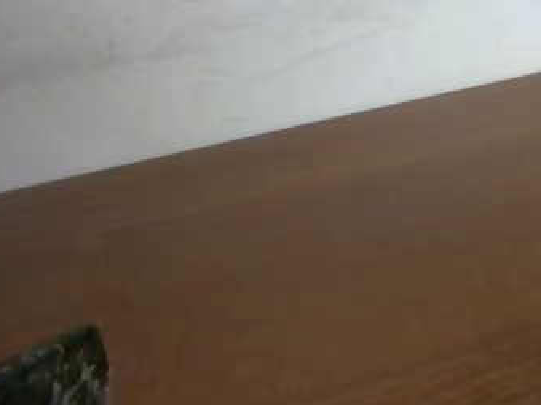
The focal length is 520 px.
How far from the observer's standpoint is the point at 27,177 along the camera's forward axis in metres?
0.663

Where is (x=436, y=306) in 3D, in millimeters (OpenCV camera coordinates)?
(107, 68, 325)

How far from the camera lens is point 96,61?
59.3 cm

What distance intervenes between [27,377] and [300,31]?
54.4 cm

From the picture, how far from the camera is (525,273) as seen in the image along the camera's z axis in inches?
12.83

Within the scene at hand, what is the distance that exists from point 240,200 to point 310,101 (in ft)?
0.577

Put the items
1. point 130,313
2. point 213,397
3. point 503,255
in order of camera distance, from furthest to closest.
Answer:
1. point 130,313
2. point 503,255
3. point 213,397

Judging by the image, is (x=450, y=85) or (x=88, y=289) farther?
(x=450, y=85)

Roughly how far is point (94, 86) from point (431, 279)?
0.438m

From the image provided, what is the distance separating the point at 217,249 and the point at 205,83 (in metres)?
0.237

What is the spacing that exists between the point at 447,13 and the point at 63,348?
58.0 centimetres

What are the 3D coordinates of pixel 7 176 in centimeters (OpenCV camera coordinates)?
(-30.0, -3.2, 66.1)

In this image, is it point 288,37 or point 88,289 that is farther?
point 288,37

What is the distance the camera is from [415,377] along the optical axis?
287 mm

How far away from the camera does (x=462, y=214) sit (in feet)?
1.305

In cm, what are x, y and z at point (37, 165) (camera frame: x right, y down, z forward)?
(-26.5, -4.5, 65.5)

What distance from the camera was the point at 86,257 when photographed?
0.493 m

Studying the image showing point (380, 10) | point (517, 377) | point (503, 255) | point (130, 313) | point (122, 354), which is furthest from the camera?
point (380, 10)

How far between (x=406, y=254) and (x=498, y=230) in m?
0.073

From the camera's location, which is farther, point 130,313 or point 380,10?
point 380,10

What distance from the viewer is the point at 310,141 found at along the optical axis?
1.921ft

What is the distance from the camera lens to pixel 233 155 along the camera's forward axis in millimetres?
601

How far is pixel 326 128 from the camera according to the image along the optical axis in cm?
60.5
